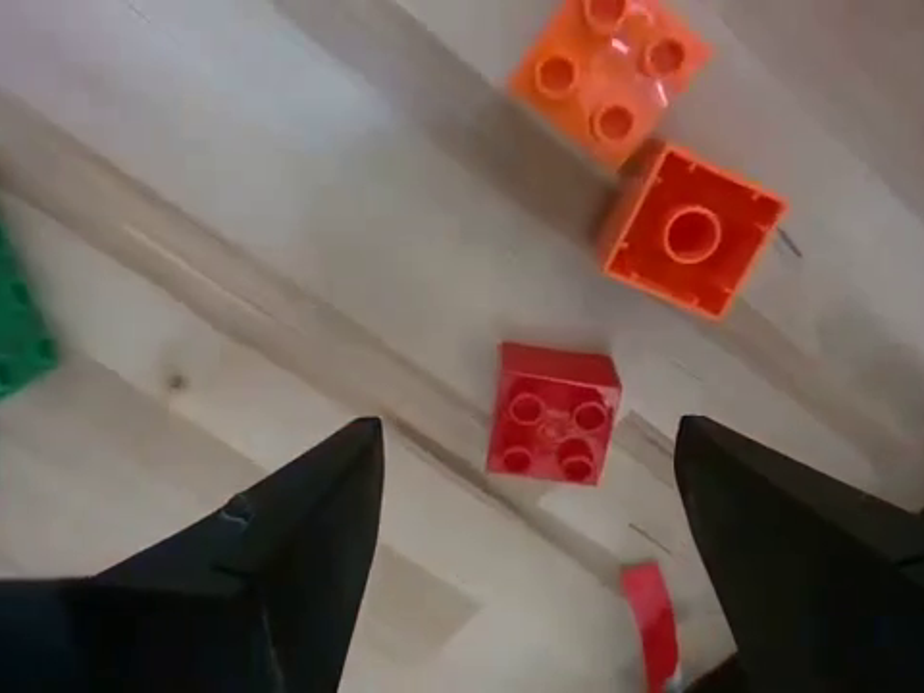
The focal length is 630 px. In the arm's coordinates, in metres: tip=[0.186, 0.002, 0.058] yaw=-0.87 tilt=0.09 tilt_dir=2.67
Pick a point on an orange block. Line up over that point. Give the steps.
Orange block: at (692, 222)
Spot straight below the gripper: (545, 310)
Offset right in the picture ≈ 0.032 m
Offset up in the picture ≈ 0.030 m
Picture right, in the arm's axes = (cos(yaw), sin(yaw)) = (cos(-0.87), sin(-0.87)) = (0.645, -0.764)
Picture up, in the arm's axes = (-sin(yaw), cos(yaw)) = (0.764, 0.645)
Move = offset right × picture right + offset up × picture up = 0.032 × (0.645, -0.764) + 0.030 × (0.764, 0.645) = (0.044, -0.005) m
Target = tip + move = (0.186, 0.002) + (0.044, -0.005) = (0.230, -0.003) m
Length of the move = √(0.044² + (-0.005)²) = 0.044 m
Already lined up (within 0.02 m)? 0.044 ≥ 0.02, so no
